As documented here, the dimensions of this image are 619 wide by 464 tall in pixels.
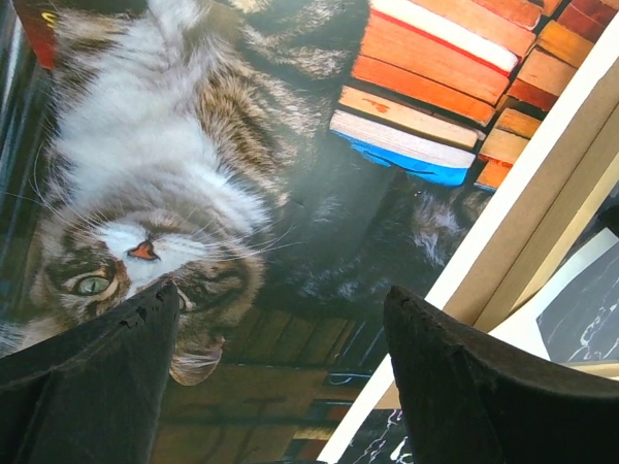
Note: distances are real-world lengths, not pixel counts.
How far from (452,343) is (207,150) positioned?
112mm

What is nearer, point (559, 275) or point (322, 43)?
point (322, 43)

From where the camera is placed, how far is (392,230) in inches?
8.78

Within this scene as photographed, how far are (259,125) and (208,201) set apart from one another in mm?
36

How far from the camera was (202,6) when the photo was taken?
139mm

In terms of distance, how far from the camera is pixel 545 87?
0.692 ft

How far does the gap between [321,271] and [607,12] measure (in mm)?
171

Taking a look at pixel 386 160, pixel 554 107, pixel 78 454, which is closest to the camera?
pixel 78 454

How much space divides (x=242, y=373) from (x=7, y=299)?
0.120 meters

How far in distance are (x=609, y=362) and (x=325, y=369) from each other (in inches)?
12.31

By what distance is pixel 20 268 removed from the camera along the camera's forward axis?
0.160 meters

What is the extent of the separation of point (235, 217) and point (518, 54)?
140mm

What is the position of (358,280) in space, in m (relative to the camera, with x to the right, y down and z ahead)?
(0.025, 0.025, 0.233)

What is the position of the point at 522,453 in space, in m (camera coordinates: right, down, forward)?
(0.031, 0.032, 0.065)

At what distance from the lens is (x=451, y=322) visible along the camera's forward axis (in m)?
0.108

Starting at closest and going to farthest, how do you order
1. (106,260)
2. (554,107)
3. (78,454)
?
(78,454) → (106,260) → (554,107)

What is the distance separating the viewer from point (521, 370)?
77mm

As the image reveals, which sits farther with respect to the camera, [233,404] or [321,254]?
[233,404]

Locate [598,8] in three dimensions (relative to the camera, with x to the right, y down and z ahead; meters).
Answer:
(0.125, -0.097, 0.198)

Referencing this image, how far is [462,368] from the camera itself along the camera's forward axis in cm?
8.6

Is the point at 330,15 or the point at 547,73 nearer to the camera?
the point at 330,15

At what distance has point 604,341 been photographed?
0.396m

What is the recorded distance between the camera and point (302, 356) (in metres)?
0.249
